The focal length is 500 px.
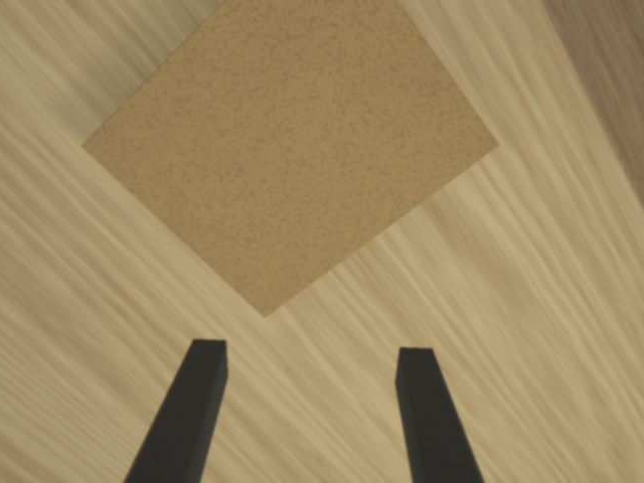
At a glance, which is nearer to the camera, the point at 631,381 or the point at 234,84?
the point at 234,84

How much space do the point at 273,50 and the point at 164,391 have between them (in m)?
0.290

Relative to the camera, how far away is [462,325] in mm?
388

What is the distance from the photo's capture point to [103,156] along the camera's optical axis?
0.300m

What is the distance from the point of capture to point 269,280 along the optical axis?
0.336 meters

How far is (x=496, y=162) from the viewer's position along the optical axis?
33.2 cm

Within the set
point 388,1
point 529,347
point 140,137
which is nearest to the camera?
point 388,1

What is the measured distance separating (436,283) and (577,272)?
102 mm

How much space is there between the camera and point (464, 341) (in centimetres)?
39.5

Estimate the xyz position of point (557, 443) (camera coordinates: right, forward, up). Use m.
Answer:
(0.206, 0.441, -0.176)

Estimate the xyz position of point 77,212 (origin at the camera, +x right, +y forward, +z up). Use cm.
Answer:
(-16.9, 34.9, 2.0)

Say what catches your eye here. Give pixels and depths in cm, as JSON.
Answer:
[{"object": "box", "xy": [291, 137], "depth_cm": 29.4}]

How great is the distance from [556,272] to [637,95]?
2.698 feet

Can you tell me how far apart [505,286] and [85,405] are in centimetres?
35.6

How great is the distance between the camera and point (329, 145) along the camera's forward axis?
0.296 m

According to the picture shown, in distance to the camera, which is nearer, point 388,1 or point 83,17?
point 388,1

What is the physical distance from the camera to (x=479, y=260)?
0.363 m

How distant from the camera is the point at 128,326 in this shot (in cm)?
39.0
